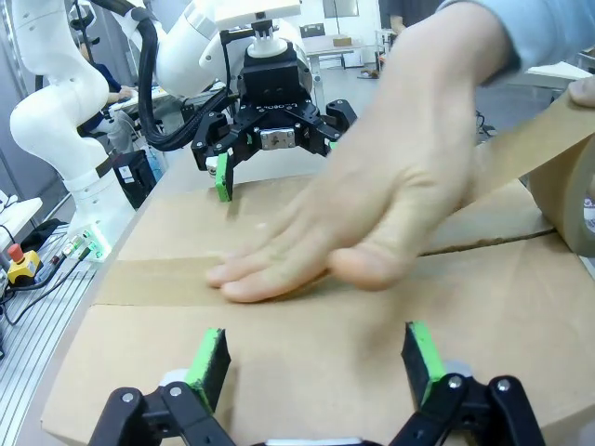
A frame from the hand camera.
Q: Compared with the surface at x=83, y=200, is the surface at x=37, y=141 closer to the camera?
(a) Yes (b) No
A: a
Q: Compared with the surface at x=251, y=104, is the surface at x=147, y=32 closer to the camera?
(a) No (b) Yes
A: a
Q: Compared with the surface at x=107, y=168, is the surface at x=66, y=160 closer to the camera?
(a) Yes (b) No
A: a
